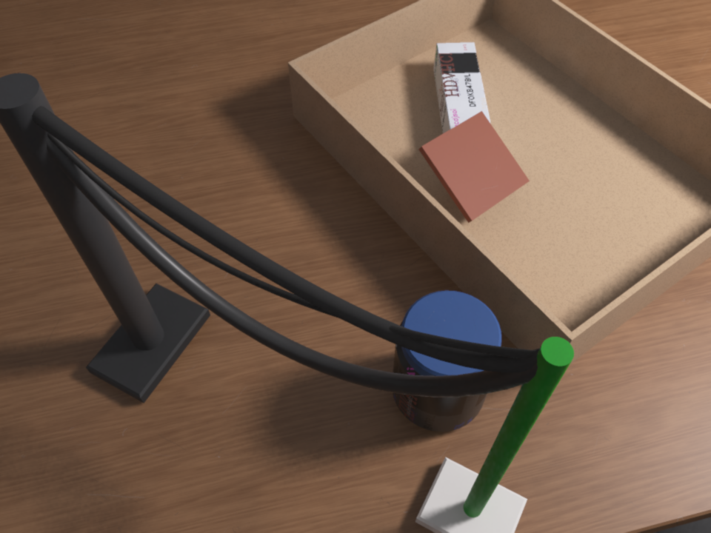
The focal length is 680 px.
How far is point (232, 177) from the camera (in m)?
0.713
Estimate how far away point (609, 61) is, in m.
0.734
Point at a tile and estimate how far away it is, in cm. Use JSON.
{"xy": [474, 166], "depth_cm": 64.7}
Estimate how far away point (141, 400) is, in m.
0.567
